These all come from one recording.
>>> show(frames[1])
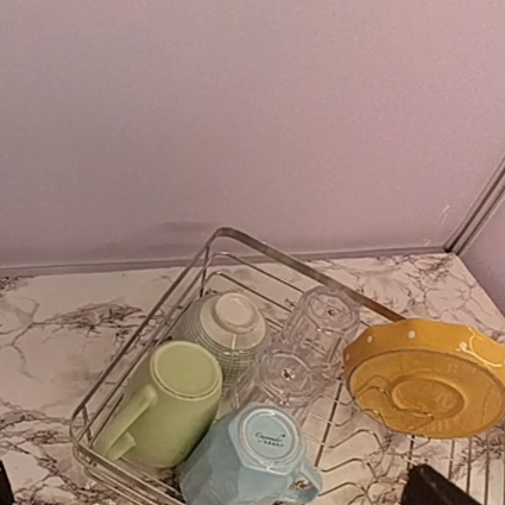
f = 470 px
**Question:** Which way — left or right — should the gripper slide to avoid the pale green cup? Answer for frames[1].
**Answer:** Right

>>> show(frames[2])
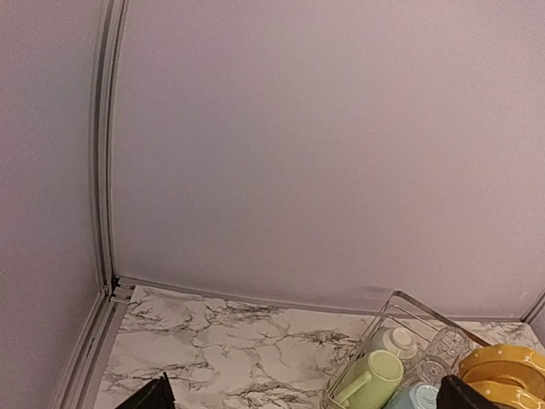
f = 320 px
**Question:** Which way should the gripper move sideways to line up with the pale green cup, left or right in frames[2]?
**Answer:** Right

